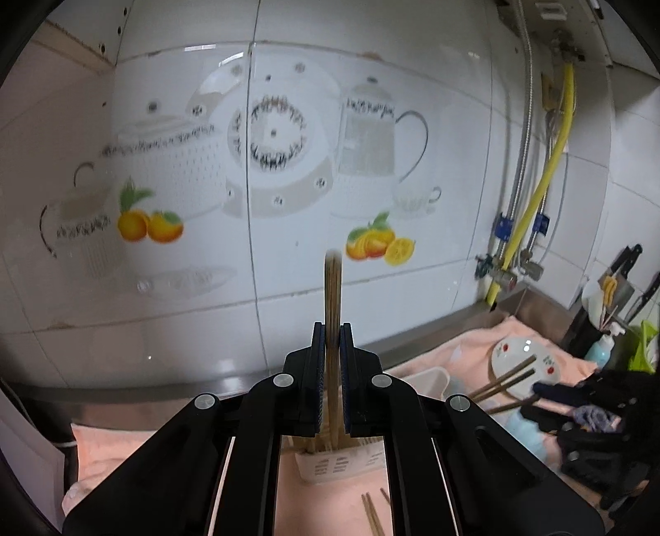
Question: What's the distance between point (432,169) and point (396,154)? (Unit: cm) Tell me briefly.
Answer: About 6 cm apart.

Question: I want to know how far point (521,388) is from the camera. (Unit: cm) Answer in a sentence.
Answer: Point (521,388) sits about 36 cm away.

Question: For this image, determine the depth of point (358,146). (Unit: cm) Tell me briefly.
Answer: Estimated at 22 cm.

